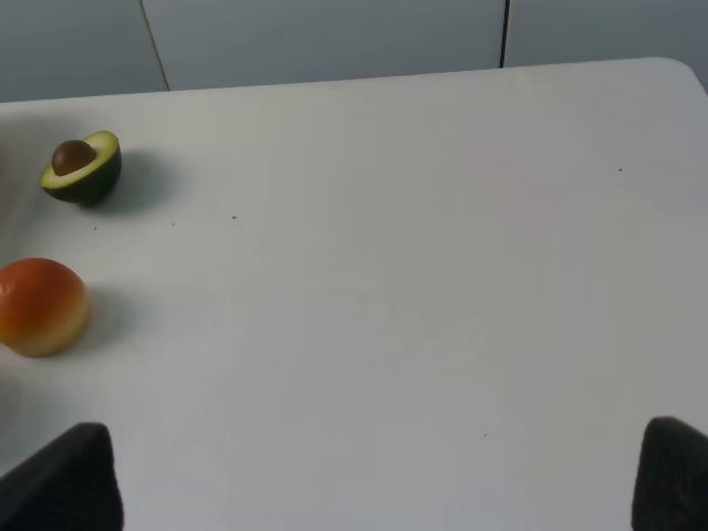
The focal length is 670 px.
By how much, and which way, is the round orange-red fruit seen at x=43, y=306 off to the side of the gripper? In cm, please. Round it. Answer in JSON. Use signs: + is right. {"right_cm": -19}
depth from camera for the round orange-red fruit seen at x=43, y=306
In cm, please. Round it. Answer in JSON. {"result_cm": 43}
